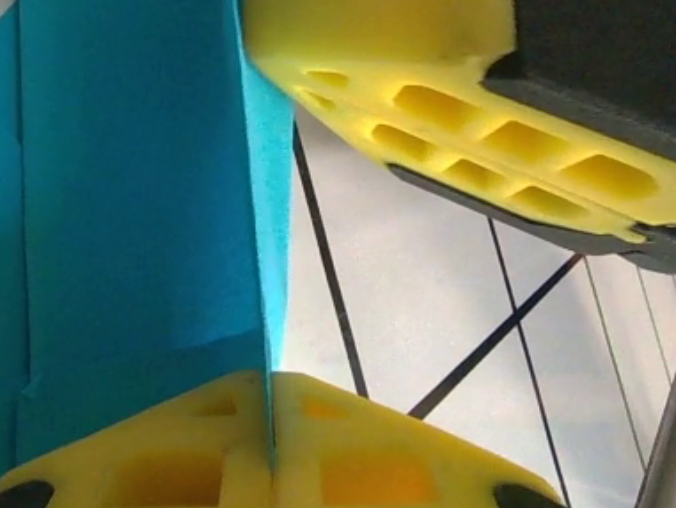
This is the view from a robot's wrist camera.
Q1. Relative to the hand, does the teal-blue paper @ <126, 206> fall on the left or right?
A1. left

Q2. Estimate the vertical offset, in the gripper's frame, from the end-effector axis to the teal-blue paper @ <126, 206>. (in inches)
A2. up by 0.6 in

